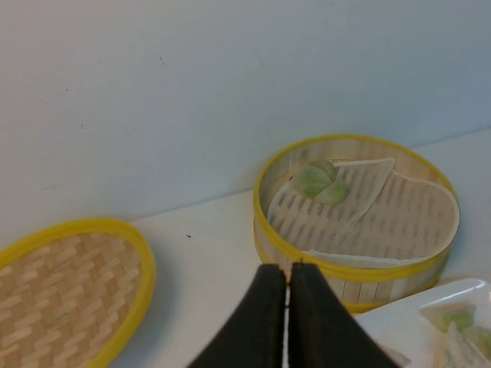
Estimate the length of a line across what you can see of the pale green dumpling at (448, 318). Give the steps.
Real size ≈ 5.2 cm
Edge pixels: (429, 321), (473, 316)
Apparent size = √((473 − 429)² + (321 − 316)²) = 44 px
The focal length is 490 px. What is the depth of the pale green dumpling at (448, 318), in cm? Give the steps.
Depth = focal length × real size / apparent size = 490 × 5.2 / 44 = 57.9 cm
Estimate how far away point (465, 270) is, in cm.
64.2
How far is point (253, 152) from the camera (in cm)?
71.1
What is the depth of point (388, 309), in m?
0.570
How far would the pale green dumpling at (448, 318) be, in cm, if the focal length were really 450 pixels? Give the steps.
Depth = focal length × real size / apparent size = 450 × 5.2 / 44 = 53.2 cm
